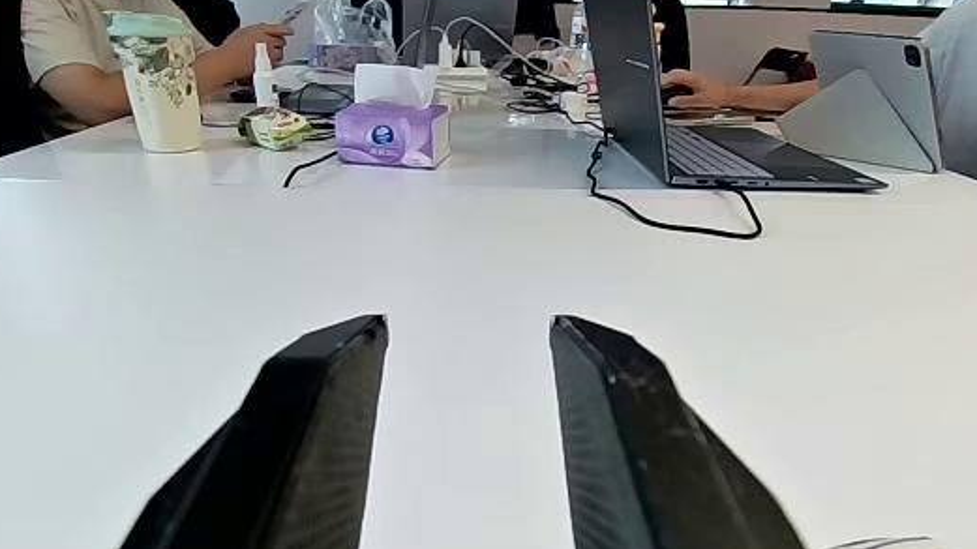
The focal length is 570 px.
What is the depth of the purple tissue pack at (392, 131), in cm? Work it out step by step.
Real span ≈ 6.9 cm
Endpoints: (390, 164), (394, 105)
Apparent span = √((394 − 390)² + (164 − 105)²) = 59 px
Depth = focal length × real span ÷ apparent span = 570 × 6.9 ÷ 59 = 66.7 cm
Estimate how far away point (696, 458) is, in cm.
6.2
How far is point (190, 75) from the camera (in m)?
0.680
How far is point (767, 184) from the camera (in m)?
0.652
